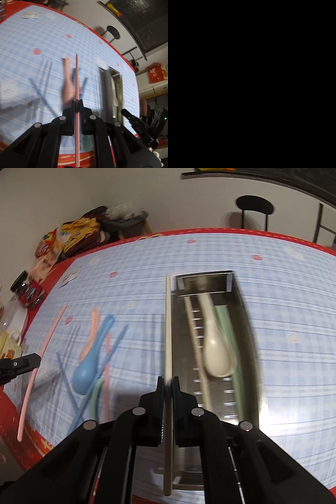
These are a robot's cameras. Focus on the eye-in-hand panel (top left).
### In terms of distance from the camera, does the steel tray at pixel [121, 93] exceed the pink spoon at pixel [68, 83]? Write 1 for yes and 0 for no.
1

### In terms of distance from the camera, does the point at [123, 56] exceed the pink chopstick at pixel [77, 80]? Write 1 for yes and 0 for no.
1

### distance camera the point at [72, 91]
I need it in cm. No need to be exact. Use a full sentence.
The camera is separated from the point at [72, 91] by 21 centimeters.

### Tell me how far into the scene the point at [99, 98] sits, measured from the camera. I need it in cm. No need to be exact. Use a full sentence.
Relative to the camera, the point at [99, 98] sits at a depth of 29 centimeters.

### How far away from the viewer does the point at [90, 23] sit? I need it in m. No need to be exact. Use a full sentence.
From the lens, the point at [90, 23] is about 0.96 meters away.

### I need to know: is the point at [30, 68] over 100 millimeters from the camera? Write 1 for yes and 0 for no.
1

